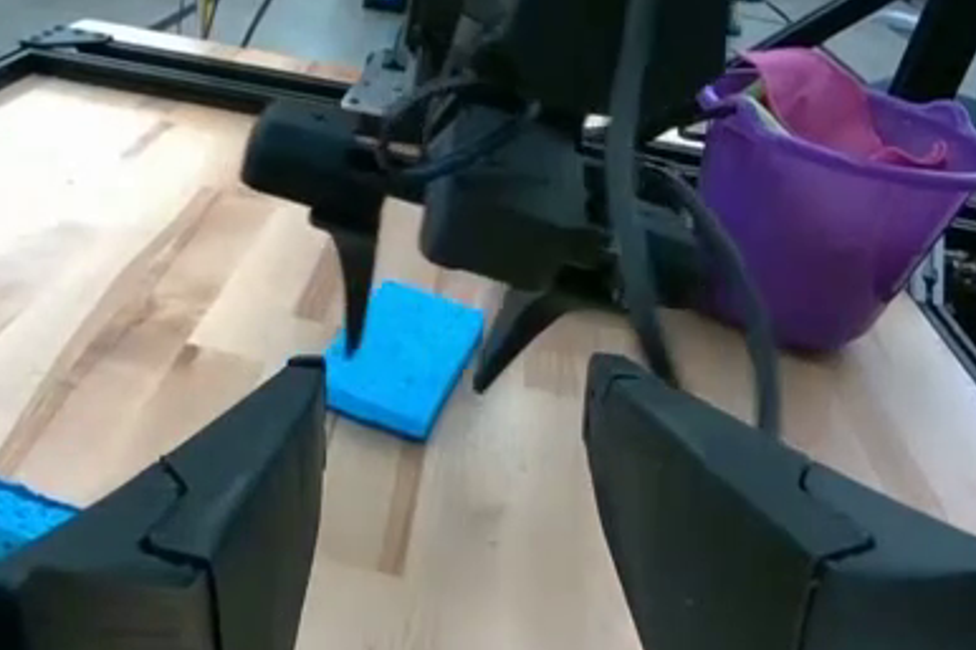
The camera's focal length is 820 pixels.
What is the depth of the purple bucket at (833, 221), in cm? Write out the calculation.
True span ≈ 13.0 cm
Edges: (749, 105), (912, 267)
Apparent span = sqrt((912 - 749)^2 + (267 - 105)^2) = 230 px
Depth = focal length * true span / apparent span = 820 * 13.0 / 230 = 46.3 cm
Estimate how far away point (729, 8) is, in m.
0.22
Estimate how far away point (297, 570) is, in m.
0.08
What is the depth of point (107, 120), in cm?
65.6
